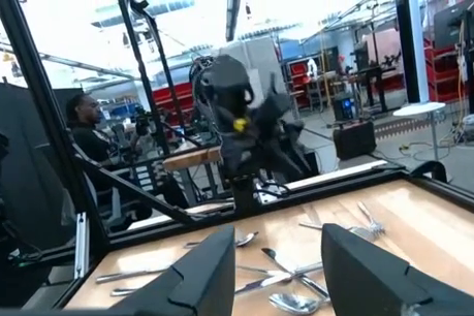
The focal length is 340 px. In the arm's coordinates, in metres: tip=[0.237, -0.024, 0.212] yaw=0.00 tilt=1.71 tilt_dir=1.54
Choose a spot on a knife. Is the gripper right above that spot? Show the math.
Knife: pixel (281, 259)
Going straight down, the gripper lands: below the image
Error right in the image ≈ -0.003 m
Error up in the image ≈ 0.403 m
Image right, in the arm's axes = (cos(yaw), sin(yaw)) = (cos(0.00), sin(0.00)) = (1.000, 0.000)
Image up, in the arm's axes = (-sin(yaw), cos(yaw)) = (0.000, 1.000)
Move = error right × image right + error up × image up = -0.003 × (1.000, 0.000) + 0.403 × (0.000, 1.000) = (-0.003, 0.403) m
Target = tip + move = (0.237, -0.024) + (-0.003, 0.403) = (0.234, 0.379) m
Distance to move = √((-0.003)² + 0.403²) = 0.403 m
Lined up (within 0.02 m)? 0.403 ≥ 0.02, so no
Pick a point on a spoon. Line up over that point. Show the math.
Spoon: pixel (302, 306)
Going straight down, the gripper lands: below the image
Error right in the image ≈ 0.010 m
Error up in the image ≈ 0.265 m
Image right, in the arm's axes = (cos(yaw), sin(yaw)) = (cos(0.00), sin(0.00)) = (1.000, 0.000)
Image up, in the arm's axes = (-sin(yaw), cos(yaw)) = (0.000, 1.000)
Move = error right × image right + error up × image up = 0.010 × (1.000, 0.000) + 0.265 × (0.000, 1.000) = (0.010, 0.265) m
Target = tip + move = (0.237, -0.024) + (0.010, 0.265) = (0.247, 0.241) m
Distance to move = √(0.010² + 0.265²) = 0.265 m
Lined up before the move (within 0.02 m)? 0.265 ≥ 0.02, so no
